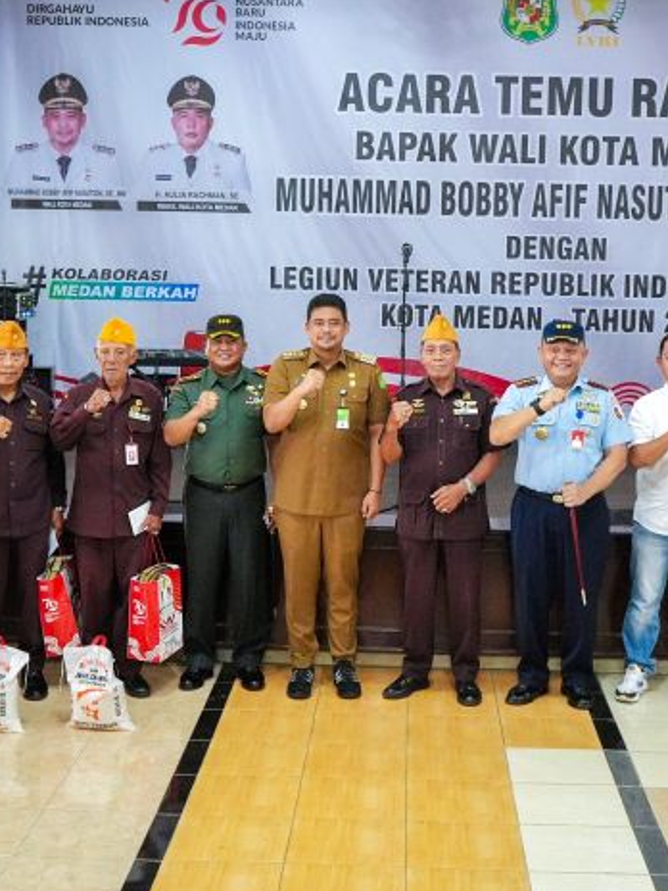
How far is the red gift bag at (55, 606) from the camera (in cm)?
527.3
